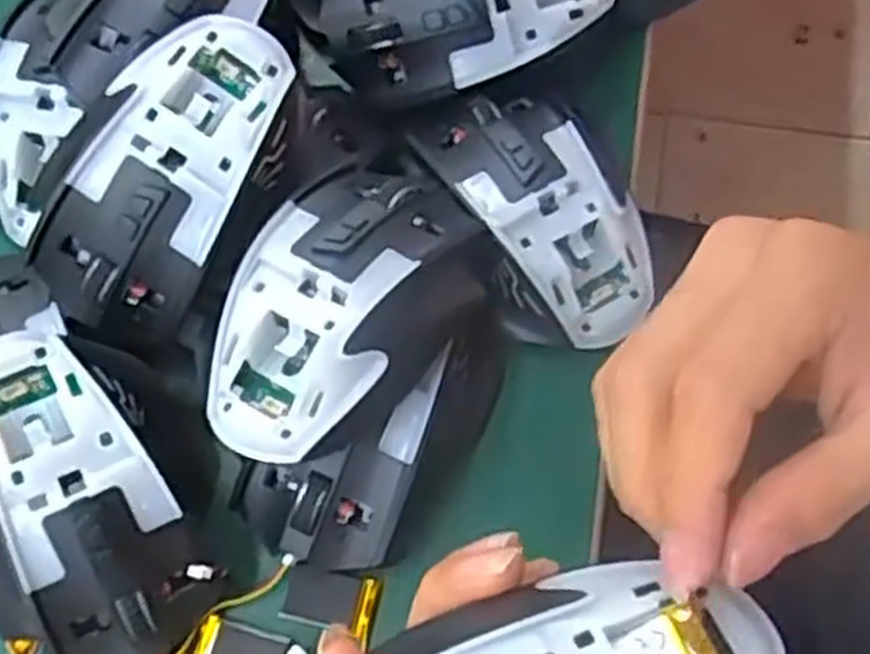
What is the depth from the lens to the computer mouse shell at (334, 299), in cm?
33.2
